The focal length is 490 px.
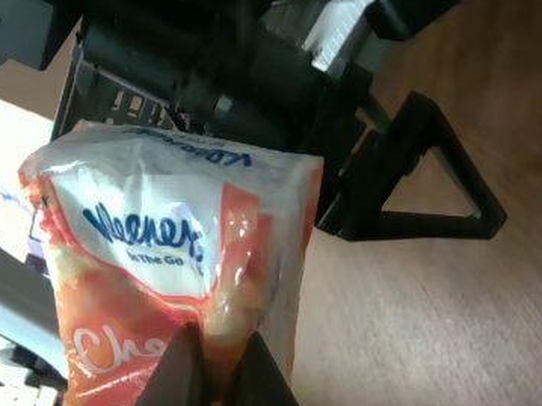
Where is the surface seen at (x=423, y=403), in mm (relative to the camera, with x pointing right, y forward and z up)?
(89, 307, -118)

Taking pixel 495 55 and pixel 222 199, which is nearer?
pixel 222 199

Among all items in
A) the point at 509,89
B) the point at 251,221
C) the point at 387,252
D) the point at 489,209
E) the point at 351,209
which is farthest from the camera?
the point at 387,252

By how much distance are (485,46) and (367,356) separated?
23.9 cm

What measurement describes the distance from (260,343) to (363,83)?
0.149m

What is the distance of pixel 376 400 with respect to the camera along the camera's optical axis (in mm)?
346

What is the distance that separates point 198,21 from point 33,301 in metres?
0.306

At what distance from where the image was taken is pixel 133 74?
0.706 ft

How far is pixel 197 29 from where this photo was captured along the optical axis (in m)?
0.210

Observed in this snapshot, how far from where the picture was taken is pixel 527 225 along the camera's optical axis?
0.279 meters

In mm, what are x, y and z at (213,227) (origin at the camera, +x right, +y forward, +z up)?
(-11, 92, -4)

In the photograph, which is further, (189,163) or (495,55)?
(495,55)

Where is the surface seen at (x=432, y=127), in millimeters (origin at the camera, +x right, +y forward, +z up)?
(63, 200, 30)

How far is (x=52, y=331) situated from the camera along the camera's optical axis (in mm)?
413

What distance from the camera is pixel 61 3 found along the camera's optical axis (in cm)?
18.8

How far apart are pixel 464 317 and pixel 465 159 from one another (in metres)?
0.122

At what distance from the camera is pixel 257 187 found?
94 mm

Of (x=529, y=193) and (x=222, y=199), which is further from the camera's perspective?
(x=529, y=193)

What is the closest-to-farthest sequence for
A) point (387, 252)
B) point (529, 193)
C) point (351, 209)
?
point (351, 209), point (529, 193), point (387, 252)

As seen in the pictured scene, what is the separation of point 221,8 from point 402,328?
24.5 cm

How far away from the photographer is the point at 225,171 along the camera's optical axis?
0.318 feet

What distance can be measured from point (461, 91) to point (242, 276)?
33.0 cm

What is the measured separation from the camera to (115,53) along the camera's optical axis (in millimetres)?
209
